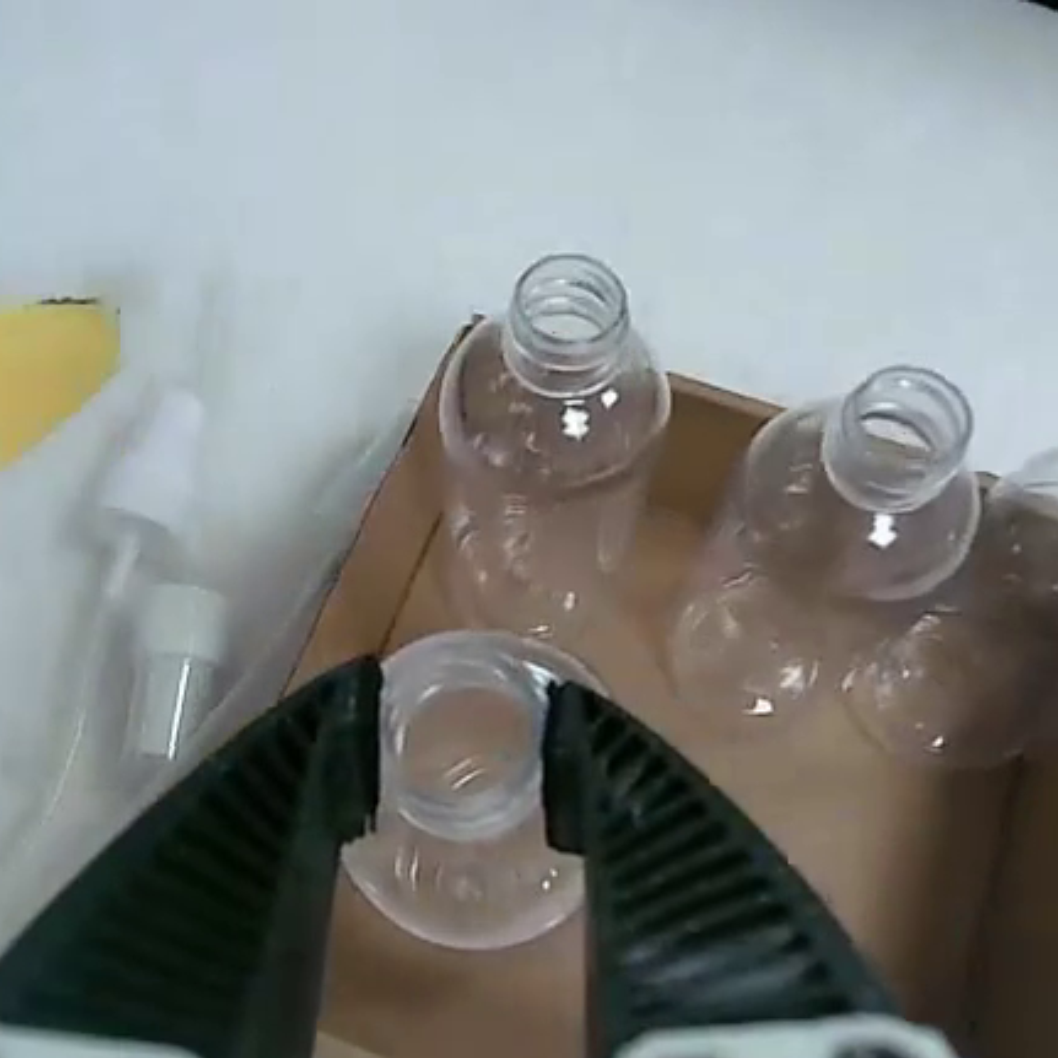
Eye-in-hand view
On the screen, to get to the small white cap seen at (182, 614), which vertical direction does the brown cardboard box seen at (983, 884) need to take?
Up.
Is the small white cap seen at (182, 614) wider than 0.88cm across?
Yes.
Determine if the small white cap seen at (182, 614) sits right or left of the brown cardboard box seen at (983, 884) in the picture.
Left.
